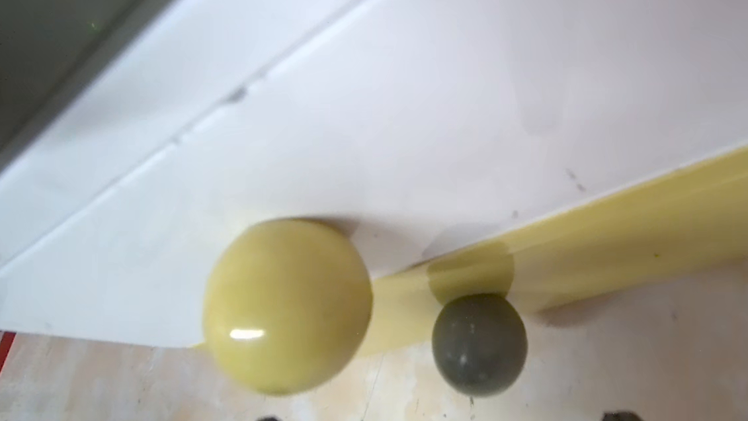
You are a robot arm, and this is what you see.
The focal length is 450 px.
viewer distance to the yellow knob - 7.3 cm
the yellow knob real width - 2.9 cm
